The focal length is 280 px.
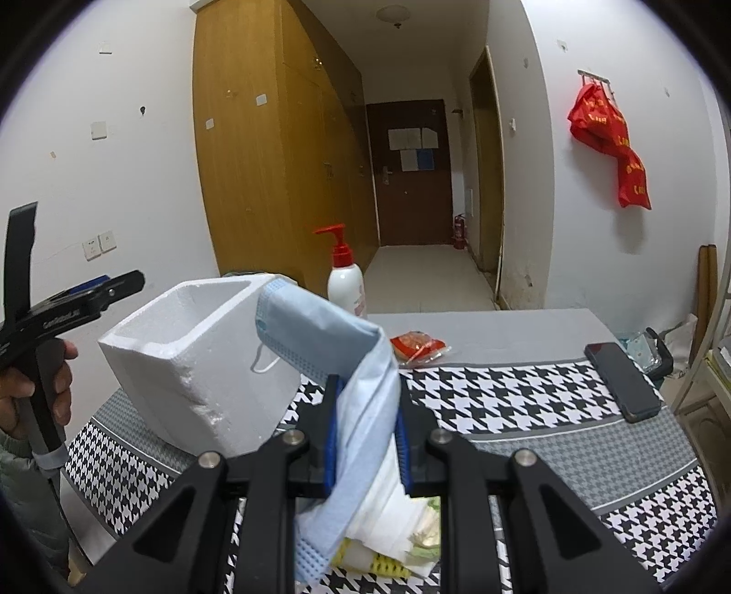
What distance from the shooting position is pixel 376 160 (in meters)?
3.389

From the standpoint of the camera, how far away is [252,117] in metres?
1.123

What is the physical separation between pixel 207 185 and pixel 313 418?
174.0 centimetres

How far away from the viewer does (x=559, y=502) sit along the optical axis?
0.140 ft

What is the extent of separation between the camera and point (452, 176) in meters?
3.292

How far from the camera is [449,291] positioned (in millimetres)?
2379

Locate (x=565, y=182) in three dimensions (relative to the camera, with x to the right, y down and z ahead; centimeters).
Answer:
(89.0, -57.3, 91.4)

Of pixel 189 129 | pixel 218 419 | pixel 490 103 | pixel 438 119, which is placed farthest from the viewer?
pixel 438 119

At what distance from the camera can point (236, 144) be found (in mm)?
1206

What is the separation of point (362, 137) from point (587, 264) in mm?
2893

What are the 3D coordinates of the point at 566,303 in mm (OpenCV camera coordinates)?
(1026, -41, 1166)

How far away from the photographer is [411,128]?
3.085 meters

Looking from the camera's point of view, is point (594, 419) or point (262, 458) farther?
point (594, 419)

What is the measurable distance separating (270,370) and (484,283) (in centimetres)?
249.7

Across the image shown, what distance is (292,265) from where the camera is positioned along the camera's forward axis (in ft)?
4.923

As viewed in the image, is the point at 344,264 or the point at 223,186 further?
the point at 223,186

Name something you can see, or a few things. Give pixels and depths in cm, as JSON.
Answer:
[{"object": "white foam box", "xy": [182, 360], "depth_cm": 17.9}, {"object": "pale blue face mask", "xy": [319, 338], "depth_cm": 11.8}, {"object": "tabletop", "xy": [525, 402], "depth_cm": 29.4}]

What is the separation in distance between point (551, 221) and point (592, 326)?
2.907 feet
